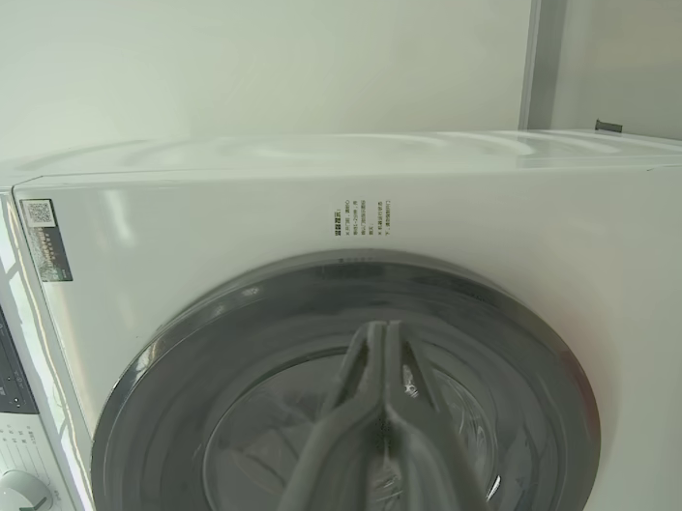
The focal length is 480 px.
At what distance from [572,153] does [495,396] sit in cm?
25.8

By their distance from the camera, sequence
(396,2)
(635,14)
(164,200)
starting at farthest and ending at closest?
(396,2), (635,14), (164,200)

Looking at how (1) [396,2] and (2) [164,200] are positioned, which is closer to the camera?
(2) [164,200]

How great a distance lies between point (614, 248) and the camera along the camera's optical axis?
1.357 ft

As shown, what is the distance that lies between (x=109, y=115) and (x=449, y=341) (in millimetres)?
831

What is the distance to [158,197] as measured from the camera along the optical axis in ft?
1.33

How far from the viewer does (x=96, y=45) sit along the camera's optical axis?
3.102 feet

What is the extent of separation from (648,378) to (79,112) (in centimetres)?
102.4

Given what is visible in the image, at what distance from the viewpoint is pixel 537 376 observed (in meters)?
0.42

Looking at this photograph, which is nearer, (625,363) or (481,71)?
(625,363)

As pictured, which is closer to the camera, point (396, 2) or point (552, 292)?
point (552, 292)

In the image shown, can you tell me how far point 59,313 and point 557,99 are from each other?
968mm

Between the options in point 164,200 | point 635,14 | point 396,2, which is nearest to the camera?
point 164,200

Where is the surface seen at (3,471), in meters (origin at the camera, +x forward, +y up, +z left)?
(0.533, -0.235, 0.366)

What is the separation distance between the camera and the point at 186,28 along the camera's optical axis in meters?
0.94

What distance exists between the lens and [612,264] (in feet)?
1.37

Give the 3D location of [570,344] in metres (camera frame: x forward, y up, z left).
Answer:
(0.436, -0.085, -0.222)

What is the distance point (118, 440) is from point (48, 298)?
134 millimetres

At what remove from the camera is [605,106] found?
80.8 cm

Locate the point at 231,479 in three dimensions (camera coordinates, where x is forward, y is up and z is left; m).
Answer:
(0.479, -0.228, 0.112)

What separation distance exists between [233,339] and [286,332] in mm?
45

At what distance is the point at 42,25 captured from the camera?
0.94 m

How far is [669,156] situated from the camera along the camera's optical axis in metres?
0.44
